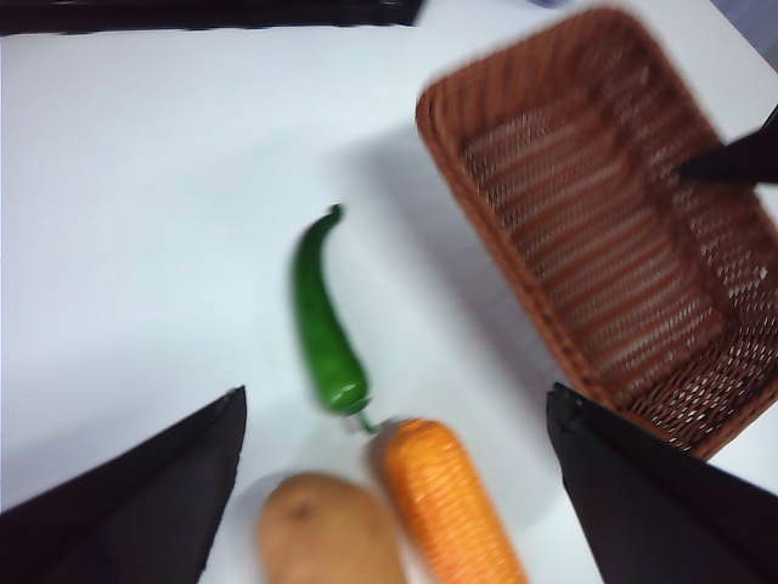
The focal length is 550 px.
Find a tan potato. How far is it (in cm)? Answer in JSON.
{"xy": [325, 532], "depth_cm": 24.9}
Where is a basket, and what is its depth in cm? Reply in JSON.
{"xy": [641, 268], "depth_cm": 40.2}
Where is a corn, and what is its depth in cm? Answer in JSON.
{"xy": [428, 471], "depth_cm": 29.3}
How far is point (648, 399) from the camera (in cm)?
37.1
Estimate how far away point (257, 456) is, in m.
0.322
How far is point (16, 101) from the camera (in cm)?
37.5
